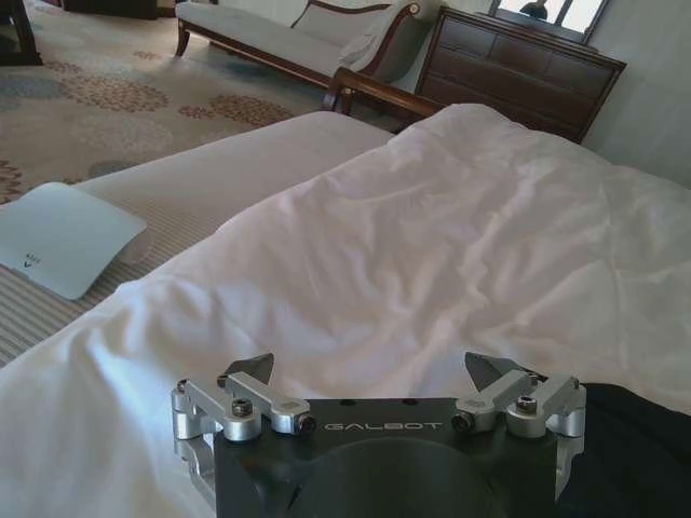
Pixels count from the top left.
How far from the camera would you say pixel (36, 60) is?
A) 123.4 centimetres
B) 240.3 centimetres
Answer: B
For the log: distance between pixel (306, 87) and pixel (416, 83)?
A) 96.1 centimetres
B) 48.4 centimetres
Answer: A
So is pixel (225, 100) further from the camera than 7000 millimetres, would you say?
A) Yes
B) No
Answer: B
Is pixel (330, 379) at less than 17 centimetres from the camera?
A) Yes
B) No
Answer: B
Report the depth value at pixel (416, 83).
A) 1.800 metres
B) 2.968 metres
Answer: B
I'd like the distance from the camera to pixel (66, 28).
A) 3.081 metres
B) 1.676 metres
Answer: A
